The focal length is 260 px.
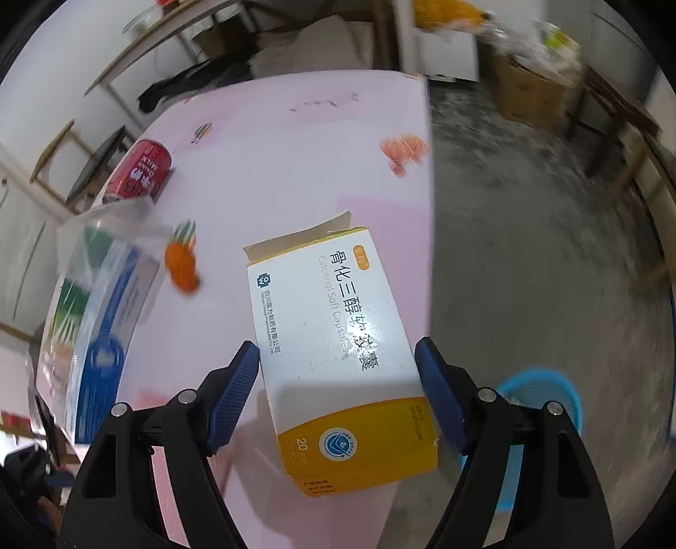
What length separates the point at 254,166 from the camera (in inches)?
9.12

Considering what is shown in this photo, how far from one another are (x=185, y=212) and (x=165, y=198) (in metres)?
0.062

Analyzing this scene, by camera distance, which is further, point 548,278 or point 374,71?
point 548,278

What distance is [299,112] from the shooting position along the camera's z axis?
25.9 cm

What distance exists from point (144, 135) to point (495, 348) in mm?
992

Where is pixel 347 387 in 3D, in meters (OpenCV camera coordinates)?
(0.006, 0.048, 0.107)

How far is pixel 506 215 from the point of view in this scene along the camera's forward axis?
2.171ft

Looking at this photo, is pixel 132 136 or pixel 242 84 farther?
pixel 132 136

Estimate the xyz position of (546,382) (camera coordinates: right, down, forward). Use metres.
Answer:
(0.377, 0.185, 0.320)

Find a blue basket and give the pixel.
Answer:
(537, 405)

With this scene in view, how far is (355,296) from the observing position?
0.406 ft

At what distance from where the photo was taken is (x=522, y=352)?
512mm

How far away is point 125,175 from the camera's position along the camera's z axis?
208mm

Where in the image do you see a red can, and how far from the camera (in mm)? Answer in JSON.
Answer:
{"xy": [140, 173], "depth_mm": 221}

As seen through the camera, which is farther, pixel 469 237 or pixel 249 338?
pixel 469 237

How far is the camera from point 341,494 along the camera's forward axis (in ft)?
0.364

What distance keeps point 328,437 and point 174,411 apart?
6.6 centimetres

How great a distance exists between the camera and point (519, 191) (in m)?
0.682

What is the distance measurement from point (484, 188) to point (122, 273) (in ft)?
2.997
